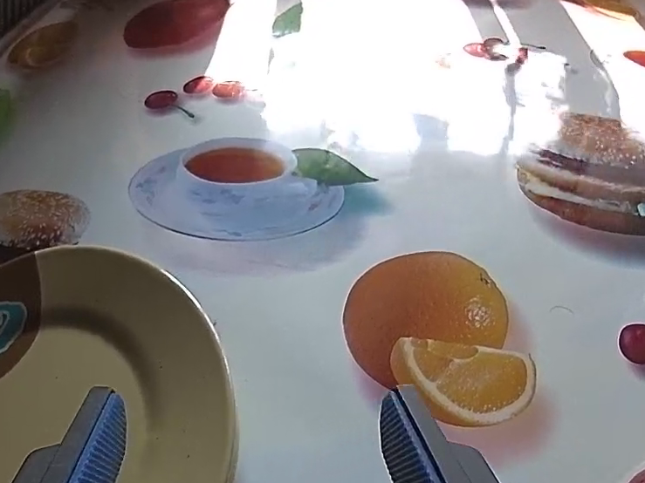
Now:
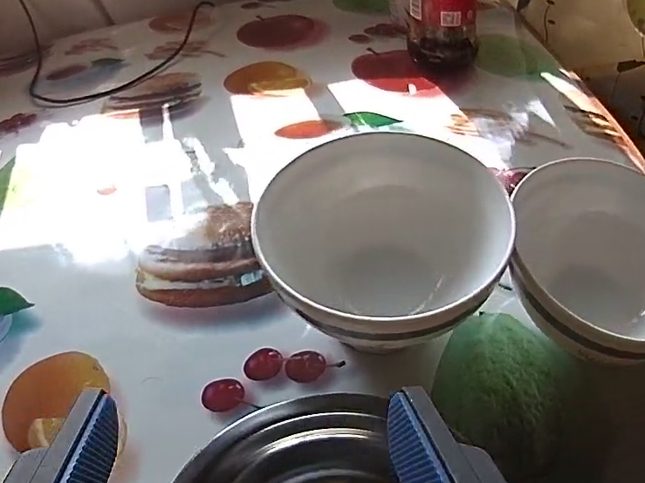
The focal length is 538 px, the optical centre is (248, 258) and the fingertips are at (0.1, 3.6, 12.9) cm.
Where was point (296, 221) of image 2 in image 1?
out of view
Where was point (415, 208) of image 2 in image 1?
out of view
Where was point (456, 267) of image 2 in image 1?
out of view
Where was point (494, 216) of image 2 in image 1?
out of view
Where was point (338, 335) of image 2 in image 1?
out of view
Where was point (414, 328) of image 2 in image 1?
out of view
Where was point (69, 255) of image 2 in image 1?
[414, 129]
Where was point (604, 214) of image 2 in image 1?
out of view
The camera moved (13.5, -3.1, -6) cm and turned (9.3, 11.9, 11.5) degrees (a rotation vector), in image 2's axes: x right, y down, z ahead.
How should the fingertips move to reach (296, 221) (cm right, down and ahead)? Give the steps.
In image 1: out of view, so can't triangulate
Depth by eye ≈ 24.2 cm
Right of the camera = (x - centre x) · depth / focal length = (296 - 248) · 24.2 / 538 = 2.2 cm
Down from the camera = (y - centre y) · depth / focal length = (221 - 258) · 24.2 / 538 = -1.7 cm
From the fingertips = (right, down, depth) - fingertips = (2.2, -1.7, 24.2) - (0.1, 3.6, 12.9) = (2.1, -5.3, 11.3) cm
If I closed now, would that point be between the fingertips? no
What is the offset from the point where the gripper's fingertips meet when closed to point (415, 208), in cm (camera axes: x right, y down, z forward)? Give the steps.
In image 1: out of view, so can't triangulate
Depth by eye ≈ 24.5 cm
Right of the camera ≈ 7.9 cm
Down from the camera ≈ -2.3 cm
From the fingertips = (right, down, depth) - fingertips = (7.9, -2.3, 24.5) - (0.1, 3.6, 12.9) = (7.8, -5.9, 11.6) cm
If I closed now, would that point be between the fingertips? no
